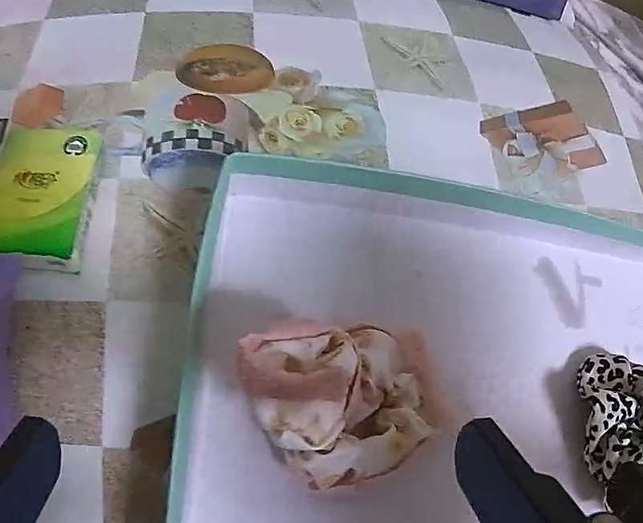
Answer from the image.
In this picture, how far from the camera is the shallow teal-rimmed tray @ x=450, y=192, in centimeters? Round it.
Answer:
The shallow teal-rimmed tray @ x=450, y=192 sits about 22 centimeters away.
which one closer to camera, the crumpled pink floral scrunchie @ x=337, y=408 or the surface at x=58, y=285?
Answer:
I'd say the crumpled pink floral scrunchie @ x=337, y=408.
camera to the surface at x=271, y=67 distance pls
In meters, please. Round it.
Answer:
About 0.26 meters.
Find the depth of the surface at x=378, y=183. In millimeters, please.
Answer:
215 millimeters.
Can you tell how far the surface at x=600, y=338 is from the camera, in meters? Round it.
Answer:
Its depth is about 0.24 meters.
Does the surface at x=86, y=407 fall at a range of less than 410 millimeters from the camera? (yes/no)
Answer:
yes
